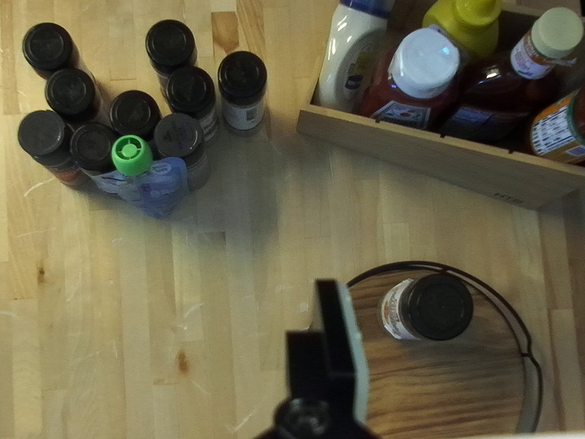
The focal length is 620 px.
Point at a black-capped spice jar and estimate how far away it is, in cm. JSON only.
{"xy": [241, 78], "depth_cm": 55.3}
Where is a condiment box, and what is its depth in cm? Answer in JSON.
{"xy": [522, 179], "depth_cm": 59.0}
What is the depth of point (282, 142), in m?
0.659
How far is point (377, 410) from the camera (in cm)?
61.4
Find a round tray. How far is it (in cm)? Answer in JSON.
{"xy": [451, 385], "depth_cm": 62.3}
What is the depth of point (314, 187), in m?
0.656
